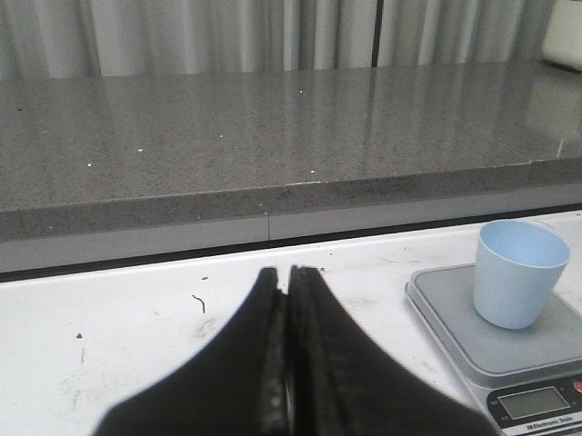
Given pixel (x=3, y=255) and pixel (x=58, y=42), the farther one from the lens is pixel (x=58, y=42).
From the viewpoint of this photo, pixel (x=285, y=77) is 1073 mm away.
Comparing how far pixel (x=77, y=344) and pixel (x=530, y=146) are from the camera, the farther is pixel (x=530, y=146).
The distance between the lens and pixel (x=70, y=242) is 539 mm.
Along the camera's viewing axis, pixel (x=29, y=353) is 441 mm out.
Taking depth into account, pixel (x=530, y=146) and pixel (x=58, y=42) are 987 mm apart.
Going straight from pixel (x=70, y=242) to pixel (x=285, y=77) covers 682 mm.
